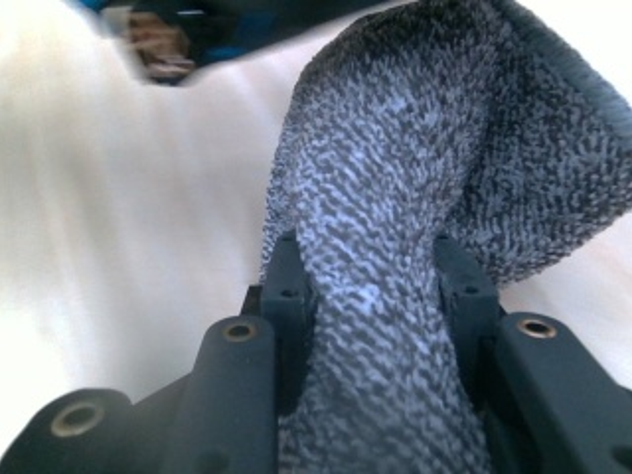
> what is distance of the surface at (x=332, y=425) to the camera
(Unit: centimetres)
6.7 centimeters.
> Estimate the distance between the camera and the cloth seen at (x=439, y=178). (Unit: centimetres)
9.1 centimeters.
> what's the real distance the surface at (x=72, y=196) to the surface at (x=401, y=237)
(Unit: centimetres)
17.2 centimeters.
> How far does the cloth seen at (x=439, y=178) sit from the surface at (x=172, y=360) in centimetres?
11.1 centimeters.
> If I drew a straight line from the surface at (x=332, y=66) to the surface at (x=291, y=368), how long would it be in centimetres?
6.8 centimeters.
